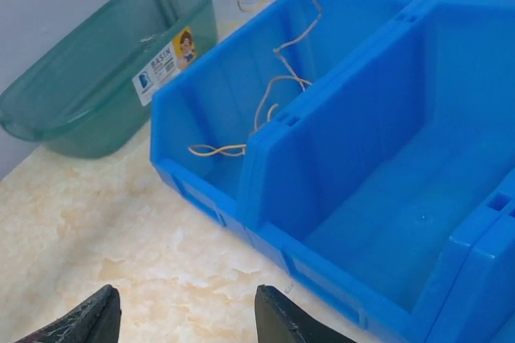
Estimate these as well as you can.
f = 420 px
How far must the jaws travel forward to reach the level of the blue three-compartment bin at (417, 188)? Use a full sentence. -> For the fingertips to be even with the blue three-compartment bin at (417, 188), the arm must advance 18.2 centimeters.
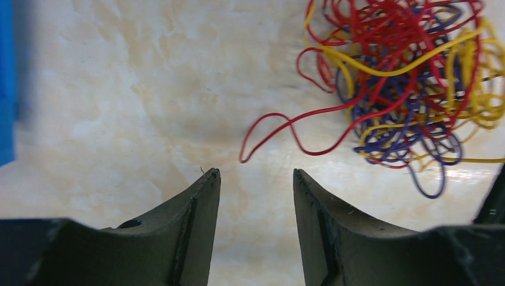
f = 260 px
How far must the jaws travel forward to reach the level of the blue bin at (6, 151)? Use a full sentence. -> For the fingertips to be even with the blue bin at (6, 151), the arm must advance 1.7 centimeters.
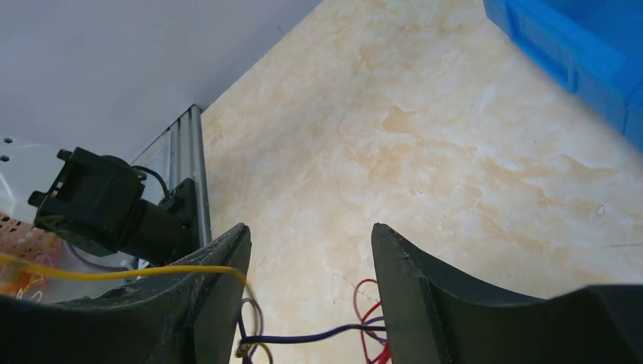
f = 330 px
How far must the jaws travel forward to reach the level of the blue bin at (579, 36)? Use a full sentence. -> For the fingertips to be even with the blue bin at (579, 36), the arm must advance 9.7 centimeters.
